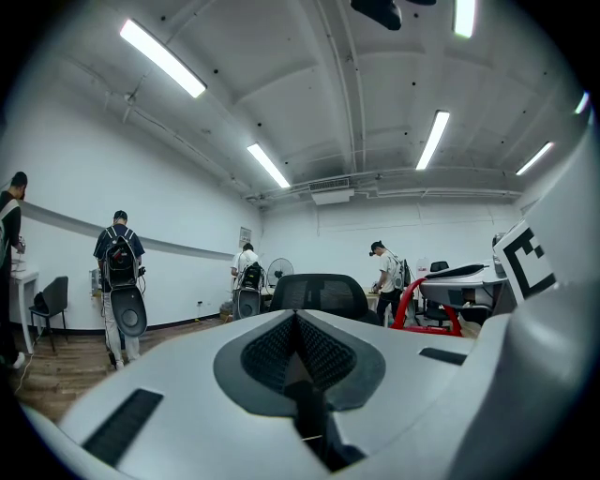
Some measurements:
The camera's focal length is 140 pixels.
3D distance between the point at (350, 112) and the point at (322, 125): 57 centimeters
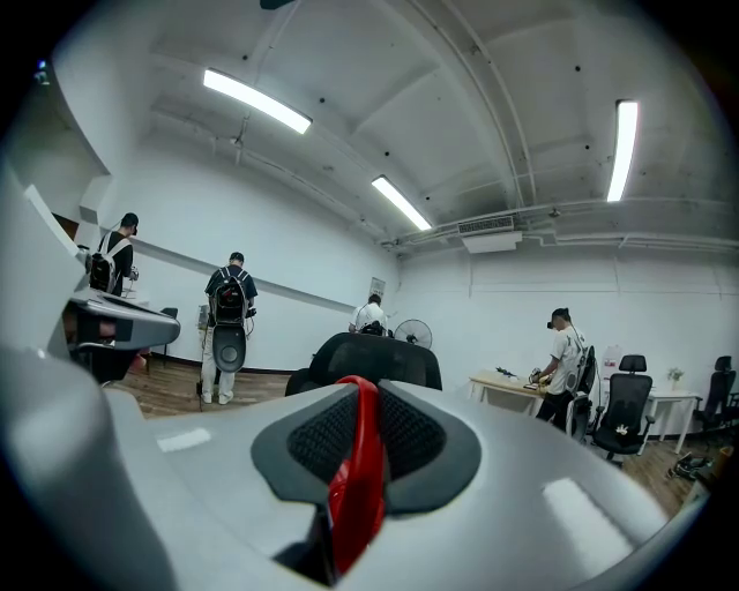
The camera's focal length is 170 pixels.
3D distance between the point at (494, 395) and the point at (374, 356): 315 centimeters
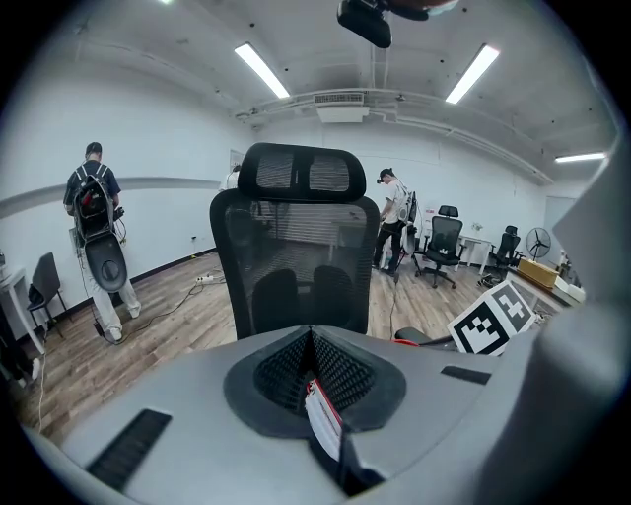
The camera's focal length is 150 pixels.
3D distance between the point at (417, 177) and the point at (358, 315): 346 centimeters
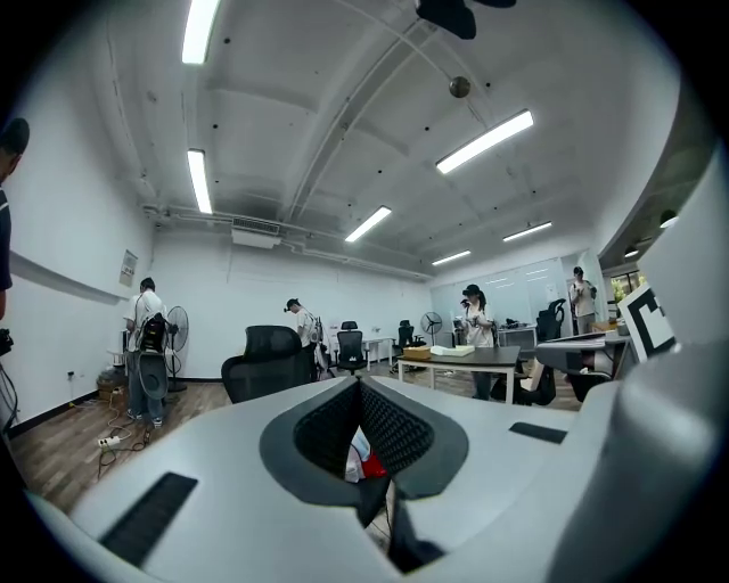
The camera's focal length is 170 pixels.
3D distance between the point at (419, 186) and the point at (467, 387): 375 centimeters
